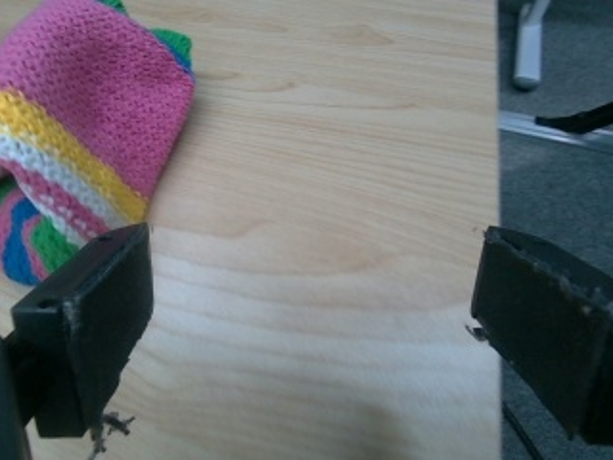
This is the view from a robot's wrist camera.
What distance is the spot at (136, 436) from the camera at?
The spot at (136, 436) sits about 12.1 cm away.
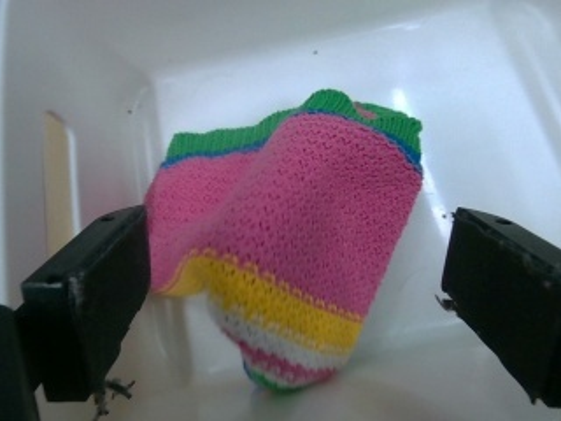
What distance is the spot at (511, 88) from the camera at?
The spot at (511, 88) sits about 21.8 cm away.
